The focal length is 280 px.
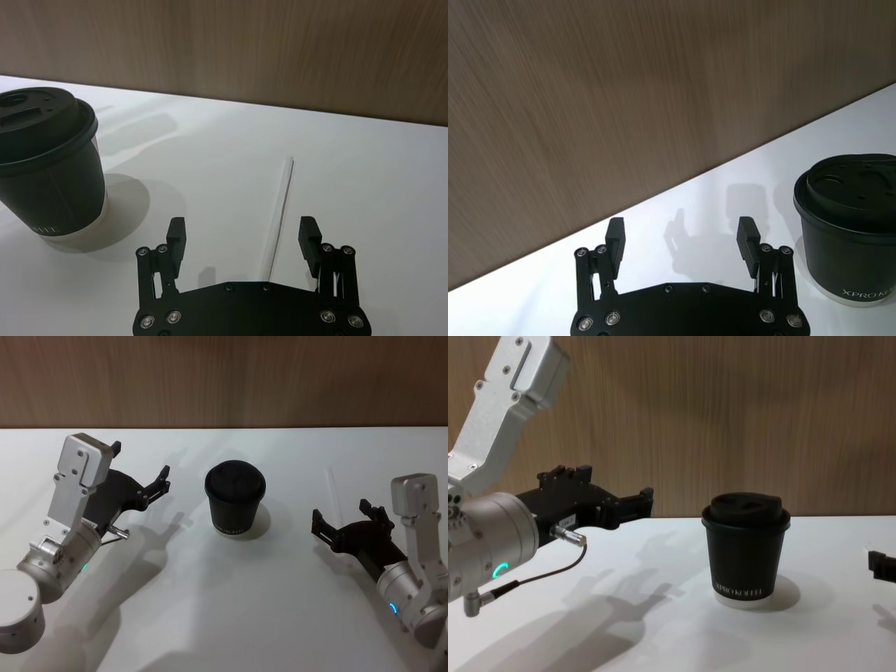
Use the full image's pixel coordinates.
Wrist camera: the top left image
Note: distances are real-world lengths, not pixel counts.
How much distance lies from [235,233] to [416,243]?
0.156m

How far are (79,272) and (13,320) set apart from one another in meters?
0.045

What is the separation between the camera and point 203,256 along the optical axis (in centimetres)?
22.0

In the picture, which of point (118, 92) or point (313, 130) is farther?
point (118, 92)

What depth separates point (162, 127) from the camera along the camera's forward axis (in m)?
0.367

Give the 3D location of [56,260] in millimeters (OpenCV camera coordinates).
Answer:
(-134, 73, 215)

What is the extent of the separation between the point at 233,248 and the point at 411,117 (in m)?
0.327

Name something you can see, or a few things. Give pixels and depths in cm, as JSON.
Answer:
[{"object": "straw", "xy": [282, 202], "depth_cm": 26.7}]

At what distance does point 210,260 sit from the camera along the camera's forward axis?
0.217 m

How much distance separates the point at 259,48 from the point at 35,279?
0.348 meters

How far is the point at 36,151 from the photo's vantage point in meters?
0.167

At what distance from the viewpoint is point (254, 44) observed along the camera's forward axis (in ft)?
1.198

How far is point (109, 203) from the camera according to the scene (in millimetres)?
262

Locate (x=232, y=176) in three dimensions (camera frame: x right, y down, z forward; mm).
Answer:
(8, 9, 294)

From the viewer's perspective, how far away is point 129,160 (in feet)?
1.027

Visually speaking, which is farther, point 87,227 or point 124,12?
point 124,12

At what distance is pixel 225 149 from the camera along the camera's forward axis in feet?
1.083

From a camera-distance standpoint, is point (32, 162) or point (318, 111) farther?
point (318, 111)
